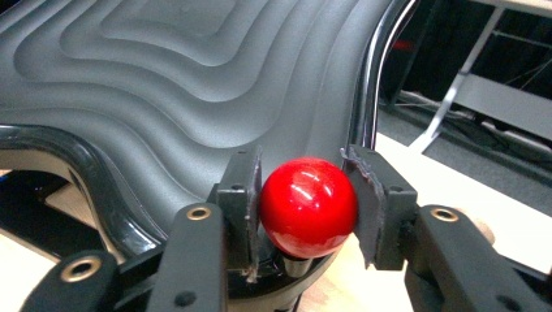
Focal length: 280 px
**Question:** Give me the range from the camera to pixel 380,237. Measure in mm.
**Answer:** Roughly 74 mm from the viewpoint.

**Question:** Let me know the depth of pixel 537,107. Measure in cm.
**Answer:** Close to 120.3 cm.

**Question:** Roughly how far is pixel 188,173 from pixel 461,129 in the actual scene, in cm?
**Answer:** Roughly 191.9 cm in a straight line.

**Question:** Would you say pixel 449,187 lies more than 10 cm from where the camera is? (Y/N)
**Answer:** Y.

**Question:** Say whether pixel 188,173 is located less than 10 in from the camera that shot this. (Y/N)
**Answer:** Y.

